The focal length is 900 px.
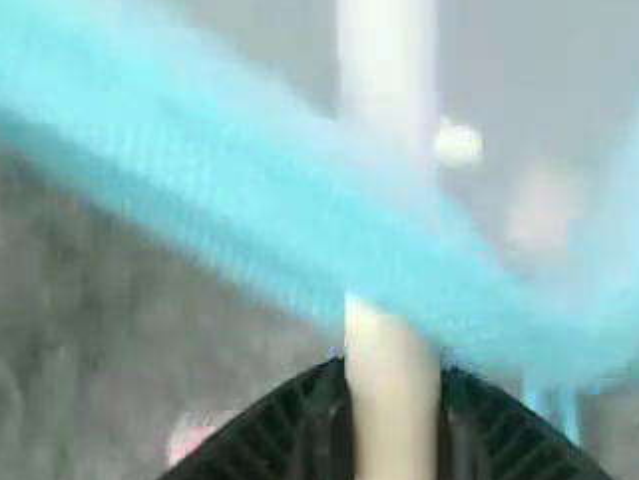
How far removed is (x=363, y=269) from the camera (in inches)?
3.92

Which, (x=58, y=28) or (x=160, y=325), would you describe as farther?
(x=160, y=325)

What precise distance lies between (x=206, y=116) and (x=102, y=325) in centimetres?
14.2

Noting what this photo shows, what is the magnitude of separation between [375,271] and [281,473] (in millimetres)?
27

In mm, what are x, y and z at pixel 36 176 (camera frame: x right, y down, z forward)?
(-62, -14, 214)

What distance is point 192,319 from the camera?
0.221m

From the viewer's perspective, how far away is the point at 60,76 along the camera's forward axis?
0.089 meters

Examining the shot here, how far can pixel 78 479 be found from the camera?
9.40 inches

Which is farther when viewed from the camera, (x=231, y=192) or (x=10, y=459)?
(x=10, y=459)

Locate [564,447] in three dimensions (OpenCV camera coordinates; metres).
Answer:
(0.030, 0.026, 0.108)

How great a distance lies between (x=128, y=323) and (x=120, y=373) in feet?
0.044

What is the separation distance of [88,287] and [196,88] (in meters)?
0.138

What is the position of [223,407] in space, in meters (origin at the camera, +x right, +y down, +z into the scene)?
(-0.023, 0.041, 0.228)

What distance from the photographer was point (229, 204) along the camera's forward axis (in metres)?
0.095

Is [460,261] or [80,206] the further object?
[80,206]

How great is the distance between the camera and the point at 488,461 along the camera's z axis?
0.358ft

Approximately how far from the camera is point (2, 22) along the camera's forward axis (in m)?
0.088

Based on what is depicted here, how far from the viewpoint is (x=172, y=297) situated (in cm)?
22.0

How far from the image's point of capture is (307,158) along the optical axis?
0.096m

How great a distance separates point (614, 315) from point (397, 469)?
37 mm

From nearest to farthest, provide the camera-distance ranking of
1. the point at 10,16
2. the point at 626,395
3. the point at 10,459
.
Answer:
the point at 10,16
the point at 626,395
the point at 10,459

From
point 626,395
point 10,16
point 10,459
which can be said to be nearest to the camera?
point 10,16
